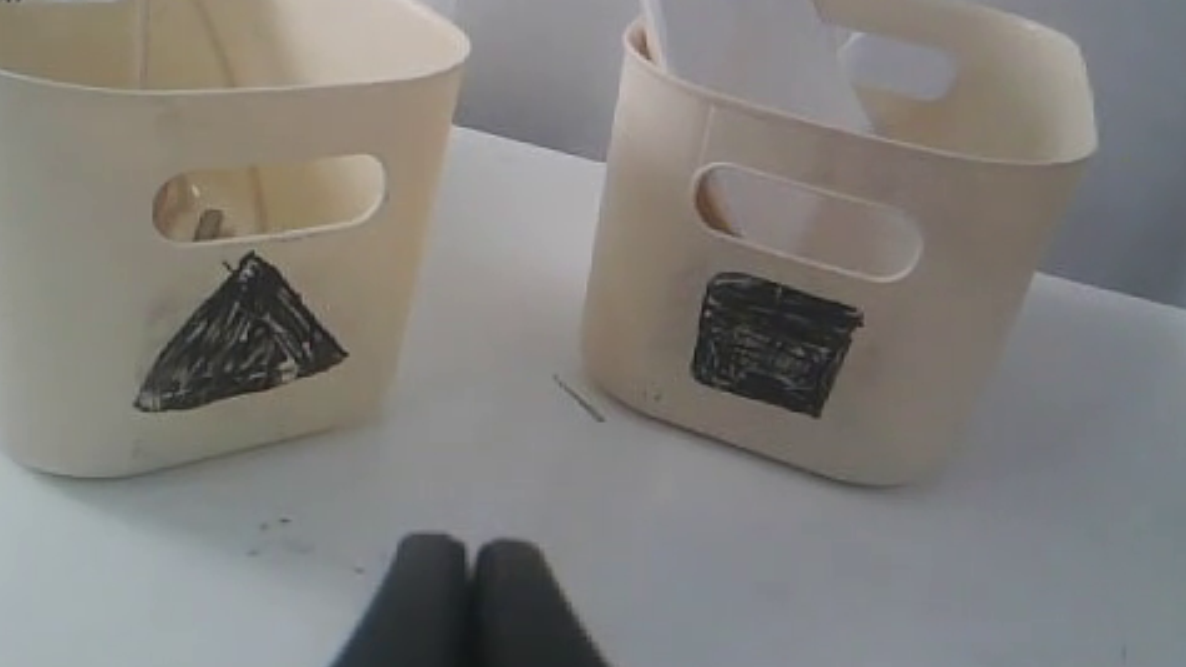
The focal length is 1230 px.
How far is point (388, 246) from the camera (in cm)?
43.7
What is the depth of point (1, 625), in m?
0.375
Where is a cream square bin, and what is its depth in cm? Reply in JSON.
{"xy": [835, 360], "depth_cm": 47.1}
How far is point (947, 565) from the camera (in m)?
0.459
